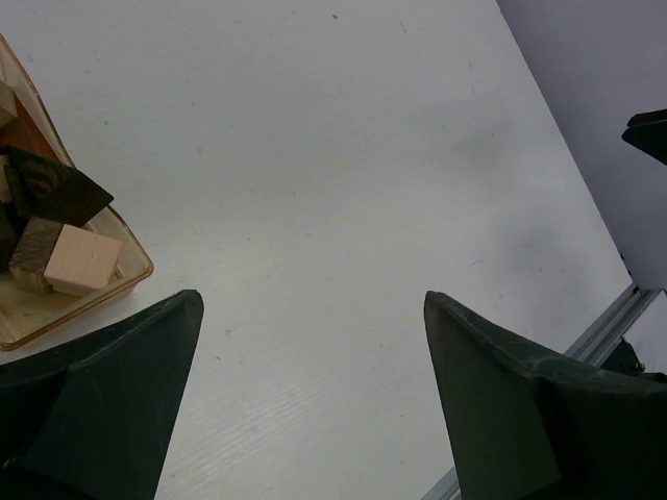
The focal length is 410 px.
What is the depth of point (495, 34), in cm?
65.3
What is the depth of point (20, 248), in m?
0.206
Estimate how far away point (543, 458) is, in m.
0.068
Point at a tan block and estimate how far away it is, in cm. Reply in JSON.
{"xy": [84, 257], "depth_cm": 21.8}
